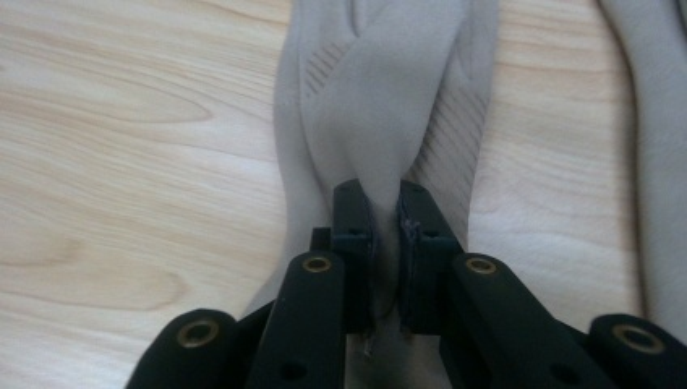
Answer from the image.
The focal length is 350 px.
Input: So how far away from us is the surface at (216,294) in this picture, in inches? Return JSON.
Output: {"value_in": 4.5}
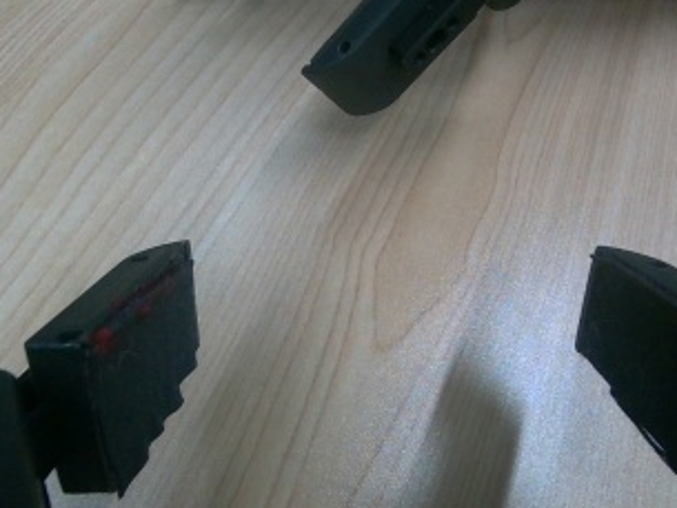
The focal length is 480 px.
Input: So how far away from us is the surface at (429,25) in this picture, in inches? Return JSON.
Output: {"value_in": 4.2}
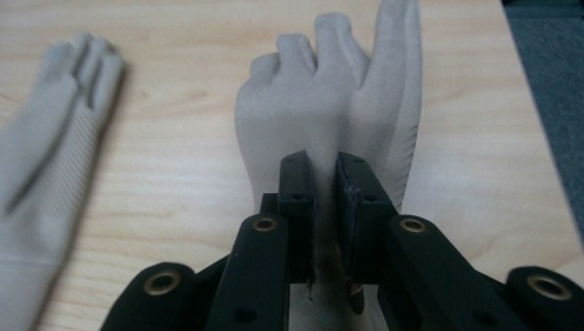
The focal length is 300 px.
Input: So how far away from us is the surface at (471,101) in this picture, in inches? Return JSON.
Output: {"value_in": 7.8}
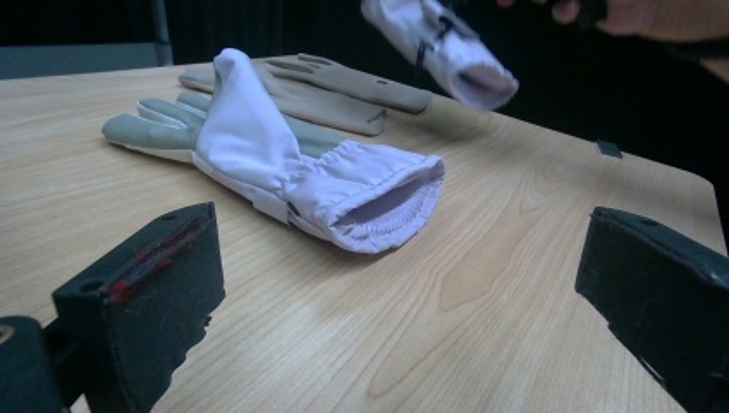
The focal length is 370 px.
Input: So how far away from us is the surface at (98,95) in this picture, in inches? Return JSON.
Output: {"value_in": 14.5}
